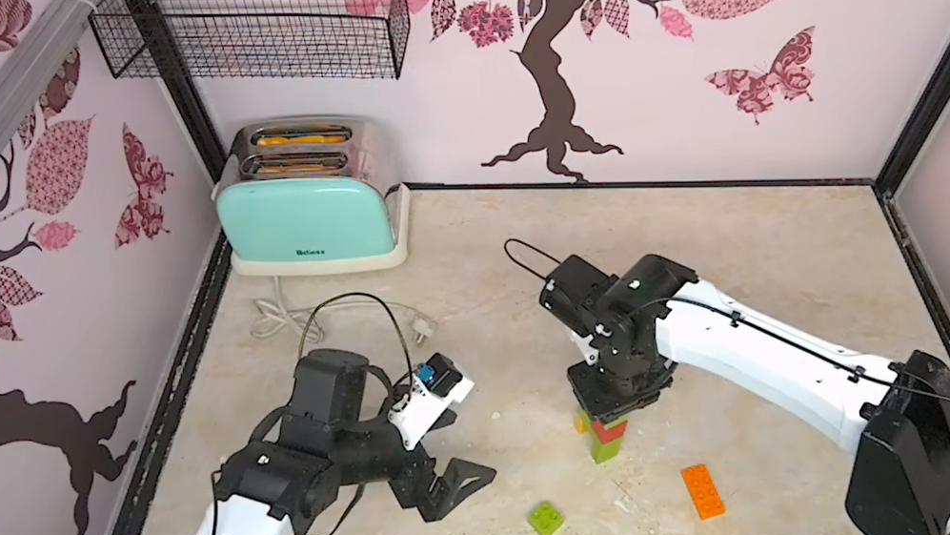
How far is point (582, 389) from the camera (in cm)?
74.7
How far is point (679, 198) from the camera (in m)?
1.223
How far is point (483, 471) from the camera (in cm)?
71.5
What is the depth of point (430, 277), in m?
1.115
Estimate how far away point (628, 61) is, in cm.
109.5
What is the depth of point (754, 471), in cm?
90.7
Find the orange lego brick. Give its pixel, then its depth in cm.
(707, 499), 87.8 cm
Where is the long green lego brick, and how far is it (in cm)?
(605, 454), 90.4 cm
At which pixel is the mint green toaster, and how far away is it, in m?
(314, 186), 1.010 m
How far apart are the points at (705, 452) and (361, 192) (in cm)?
60.1
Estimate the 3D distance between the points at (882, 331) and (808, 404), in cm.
62.0
